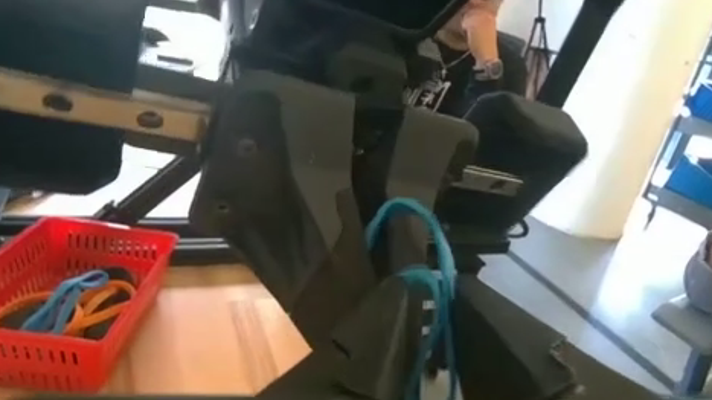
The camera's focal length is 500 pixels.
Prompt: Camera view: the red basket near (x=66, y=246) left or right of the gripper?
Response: left

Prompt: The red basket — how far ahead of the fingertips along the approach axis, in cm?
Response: 29.1

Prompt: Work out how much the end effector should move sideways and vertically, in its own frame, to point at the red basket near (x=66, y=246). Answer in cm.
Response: 28.4 left and 11.7 down

